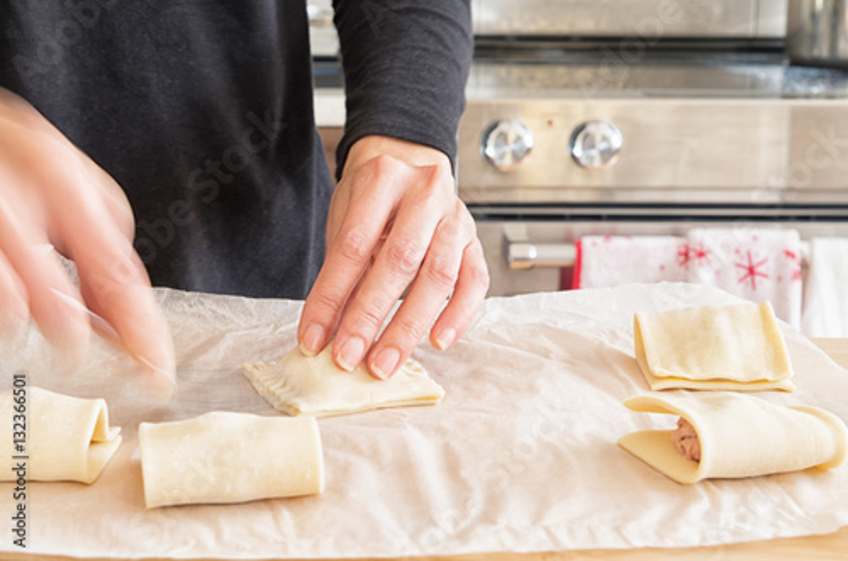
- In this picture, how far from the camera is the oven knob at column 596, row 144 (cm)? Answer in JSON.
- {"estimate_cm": 162.7}
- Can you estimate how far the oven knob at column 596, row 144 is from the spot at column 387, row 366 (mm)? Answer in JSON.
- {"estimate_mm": 556}
